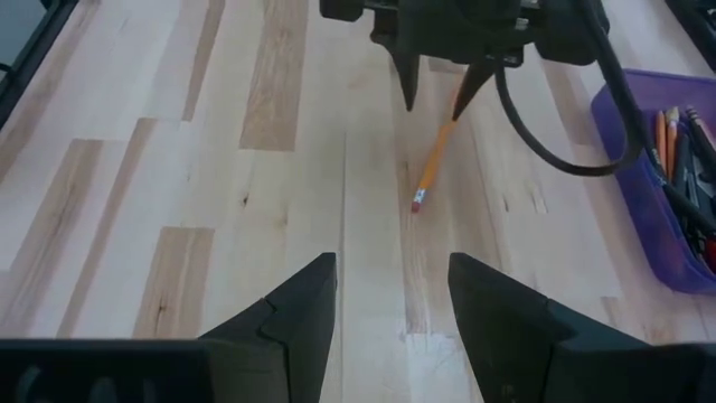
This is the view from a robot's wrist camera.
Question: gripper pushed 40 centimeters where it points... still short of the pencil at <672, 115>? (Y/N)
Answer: N

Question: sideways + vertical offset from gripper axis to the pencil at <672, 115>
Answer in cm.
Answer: Right by 31.3 centimeters; up by 1.1 centimeters

